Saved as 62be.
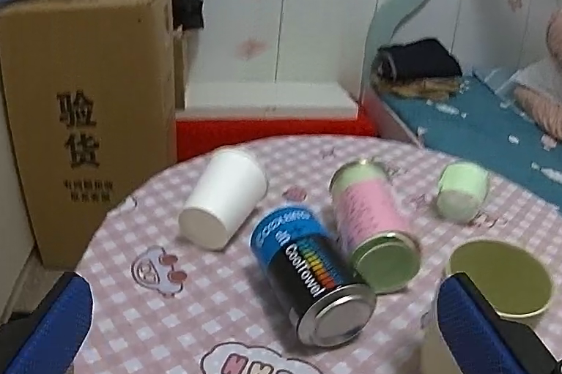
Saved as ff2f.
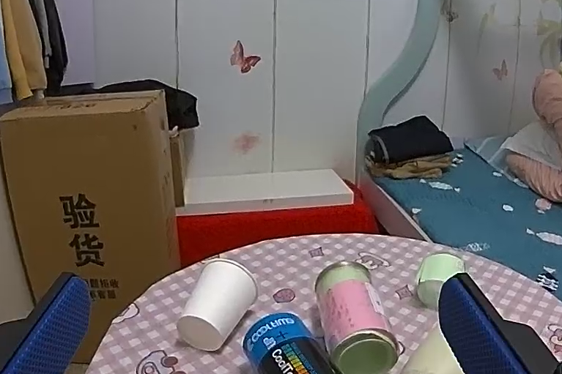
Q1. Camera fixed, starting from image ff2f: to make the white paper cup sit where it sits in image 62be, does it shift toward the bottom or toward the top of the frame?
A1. toward the top

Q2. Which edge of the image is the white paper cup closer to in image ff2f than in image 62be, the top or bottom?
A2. bottom

